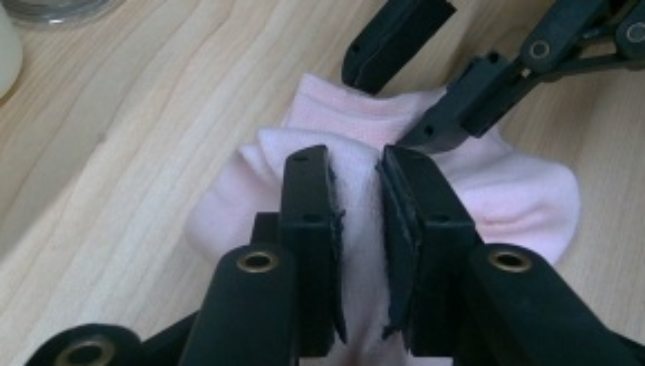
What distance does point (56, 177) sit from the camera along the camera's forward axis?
16.0 centimetres

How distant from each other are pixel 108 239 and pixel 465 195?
113 mm

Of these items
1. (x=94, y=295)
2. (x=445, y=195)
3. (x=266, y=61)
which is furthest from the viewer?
(x=266, y=61)

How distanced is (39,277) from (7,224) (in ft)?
0.073

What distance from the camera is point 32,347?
134 mm

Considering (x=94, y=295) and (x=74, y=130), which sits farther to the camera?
(x=74, y=130)

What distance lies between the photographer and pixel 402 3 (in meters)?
0.157

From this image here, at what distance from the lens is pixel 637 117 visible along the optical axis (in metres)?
0.186

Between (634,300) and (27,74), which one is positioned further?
(27,74)

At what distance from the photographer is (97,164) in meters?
0.163

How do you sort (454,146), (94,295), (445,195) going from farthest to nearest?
(454,146)
(94,295)
(445,195)

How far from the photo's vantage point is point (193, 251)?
0.150m

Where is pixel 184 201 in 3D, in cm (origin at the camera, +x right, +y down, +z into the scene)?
(-4.5, 0.6, 15.8)

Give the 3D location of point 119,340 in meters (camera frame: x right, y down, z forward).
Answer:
(-0.025, 0.020, 0.060)

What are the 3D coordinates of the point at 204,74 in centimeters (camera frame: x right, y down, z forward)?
(-4.5, -4.1, 18.4)

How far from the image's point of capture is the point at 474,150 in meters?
0.171

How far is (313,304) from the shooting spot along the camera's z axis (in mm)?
77

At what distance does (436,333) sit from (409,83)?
125 millimetres

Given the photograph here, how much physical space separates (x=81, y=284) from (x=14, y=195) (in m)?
0.040

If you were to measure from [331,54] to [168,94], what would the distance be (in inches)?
2.53

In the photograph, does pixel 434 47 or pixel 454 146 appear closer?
pixel 454 146

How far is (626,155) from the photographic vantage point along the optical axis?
177 mm

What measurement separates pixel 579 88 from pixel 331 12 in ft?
0.340
